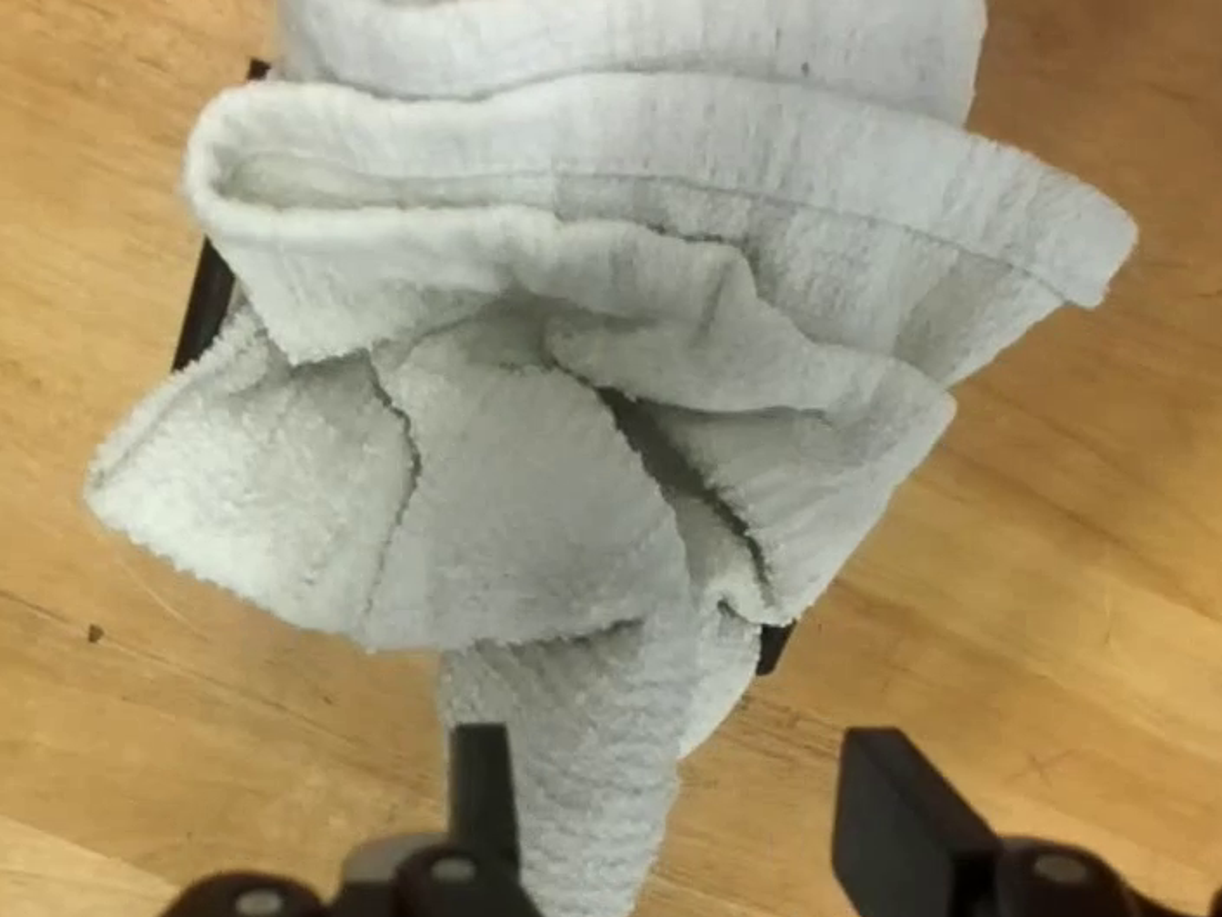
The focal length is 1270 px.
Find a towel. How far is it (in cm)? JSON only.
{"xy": [533, 380], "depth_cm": 24.3}
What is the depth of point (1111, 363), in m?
0.36
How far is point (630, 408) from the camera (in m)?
0.25
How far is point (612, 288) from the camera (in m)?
0.22
